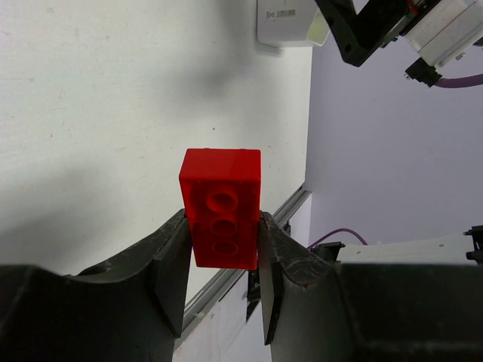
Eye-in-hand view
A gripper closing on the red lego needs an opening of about 0.031m.
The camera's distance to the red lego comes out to 0.115m.
